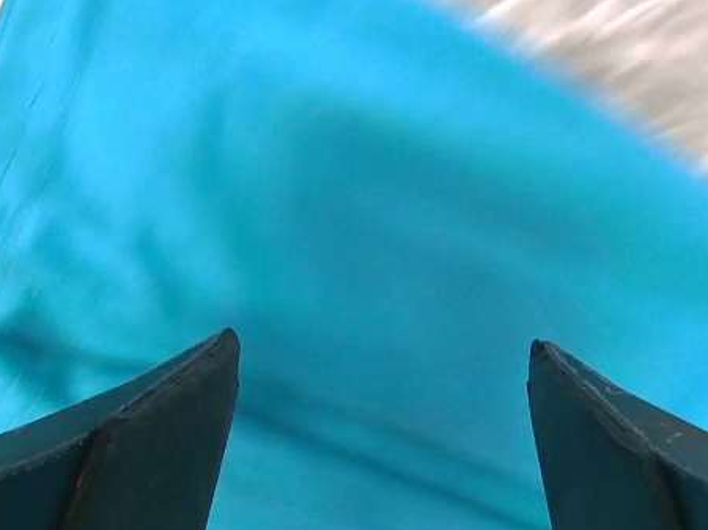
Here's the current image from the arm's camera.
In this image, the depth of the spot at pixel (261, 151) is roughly 175 millimetres.
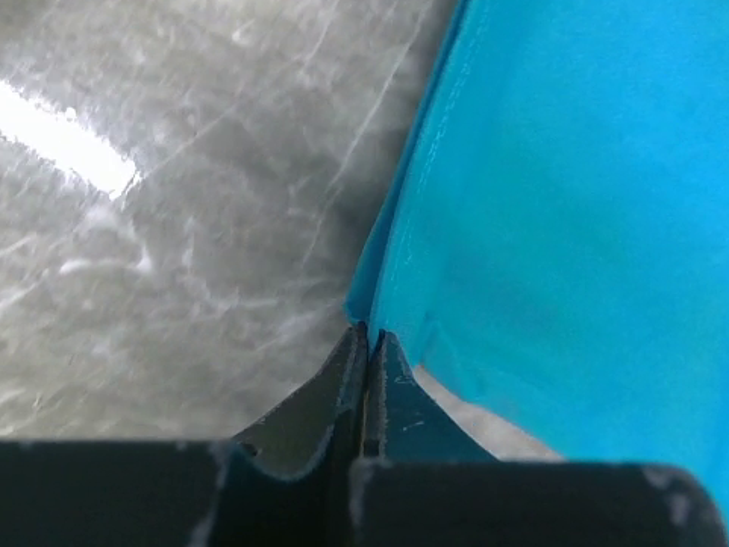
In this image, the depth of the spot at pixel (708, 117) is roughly 196 millimetres.
